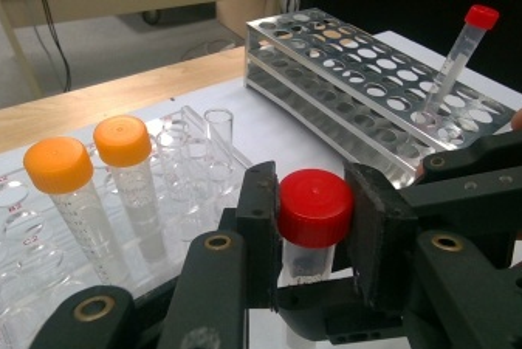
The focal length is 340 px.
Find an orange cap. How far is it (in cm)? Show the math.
Pixel: (58, 160)
Opposite edges: (49, 138), (66, 191)
Size in pixels = √((66 - 49)² + (191 - 138)²) = 56 px
Real size ≈ 2.1 cm
Distance = focal length × real size / size in pixels = 340 × 2.1 / 56 = 12.8 cm
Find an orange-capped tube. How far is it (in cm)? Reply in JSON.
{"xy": [121, 137], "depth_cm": 13.2}
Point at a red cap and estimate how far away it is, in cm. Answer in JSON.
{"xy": [315, 193], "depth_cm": 10.2}
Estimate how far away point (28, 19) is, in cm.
117.3
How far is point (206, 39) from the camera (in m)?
2.03
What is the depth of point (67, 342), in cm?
5.1
